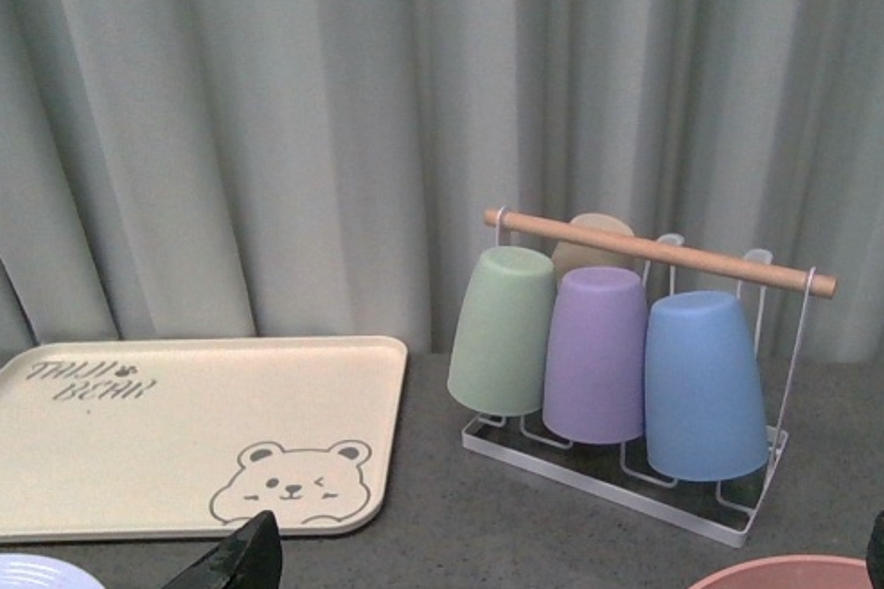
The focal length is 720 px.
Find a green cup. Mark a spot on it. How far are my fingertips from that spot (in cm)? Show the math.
Where the fingertips would meet: at (558, 530), depth ≈ 10.0 cm
Green cup: at (507, 306), depth ≈ 48.6 cm
Forward = object depth - fingertip depth = 48.6 - 10.0 = 38.6 cm
Right of the fingertips ≈ -0.4 cm
Down from the fingertips ≈ -6.6 cm
Total distance = √(forward² + right² + down²) = √(38.6² + (-0.4)² + (-6.6)²) = 39.2 cm
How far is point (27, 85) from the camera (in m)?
0.598
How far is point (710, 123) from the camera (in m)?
0.639
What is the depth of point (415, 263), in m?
0.681
